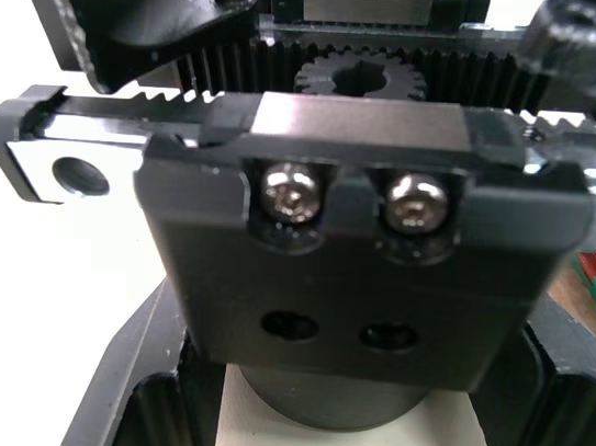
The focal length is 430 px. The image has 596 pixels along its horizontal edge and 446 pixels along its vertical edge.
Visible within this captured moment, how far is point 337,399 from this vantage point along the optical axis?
0.081m

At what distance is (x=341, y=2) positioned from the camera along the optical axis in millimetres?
66

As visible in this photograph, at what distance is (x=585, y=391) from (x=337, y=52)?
0.198 feet

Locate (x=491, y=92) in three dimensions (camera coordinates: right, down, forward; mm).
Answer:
(29, -20, 66)

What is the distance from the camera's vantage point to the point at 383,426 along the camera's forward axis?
83 mm

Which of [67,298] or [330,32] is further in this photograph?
[67,298]

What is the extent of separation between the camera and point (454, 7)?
6.4cm

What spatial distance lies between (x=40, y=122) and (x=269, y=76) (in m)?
0.034

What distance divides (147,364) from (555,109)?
72 millimetres

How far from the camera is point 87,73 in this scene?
4.7cm

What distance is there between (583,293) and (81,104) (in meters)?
0.106

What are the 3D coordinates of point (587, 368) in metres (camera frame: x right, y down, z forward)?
(0.041, 0.021, 0.061)

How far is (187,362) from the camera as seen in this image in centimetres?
6.7

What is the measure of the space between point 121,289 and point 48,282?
0.062ft

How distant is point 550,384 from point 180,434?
0.057 meters

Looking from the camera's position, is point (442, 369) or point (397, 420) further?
point (397, 420)

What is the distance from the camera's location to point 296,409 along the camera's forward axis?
0.267ft

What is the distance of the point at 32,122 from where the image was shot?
5.9 centimetres

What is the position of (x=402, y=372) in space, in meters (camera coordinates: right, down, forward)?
(0.014, 0.020, 0.058)

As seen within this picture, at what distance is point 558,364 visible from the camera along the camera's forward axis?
62 millimetres
